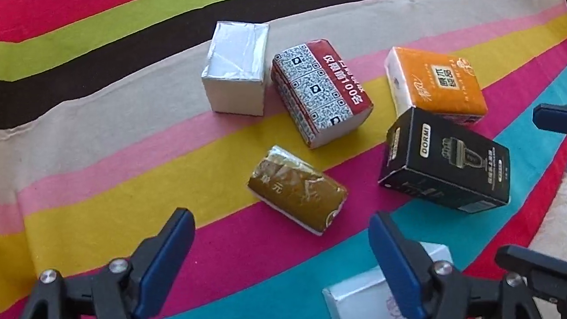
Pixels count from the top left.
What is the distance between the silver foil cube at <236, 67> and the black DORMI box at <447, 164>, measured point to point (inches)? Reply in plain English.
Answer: My estimate is 4.9in.
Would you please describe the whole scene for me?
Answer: Several small packs and boxes are spread out on a colourful striped cloth. They include white, red, orange, brown and black items, some with printed text or codes. Dark gripper fingers reach in from the edges of the photo.
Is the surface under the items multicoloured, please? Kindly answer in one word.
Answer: Yes
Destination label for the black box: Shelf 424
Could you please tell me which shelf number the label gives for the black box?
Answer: Shelf 424
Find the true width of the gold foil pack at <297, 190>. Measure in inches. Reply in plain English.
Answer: It measures about 1.1in.
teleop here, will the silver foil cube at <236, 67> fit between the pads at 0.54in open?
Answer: Nope
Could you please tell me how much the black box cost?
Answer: I can't tell its price.
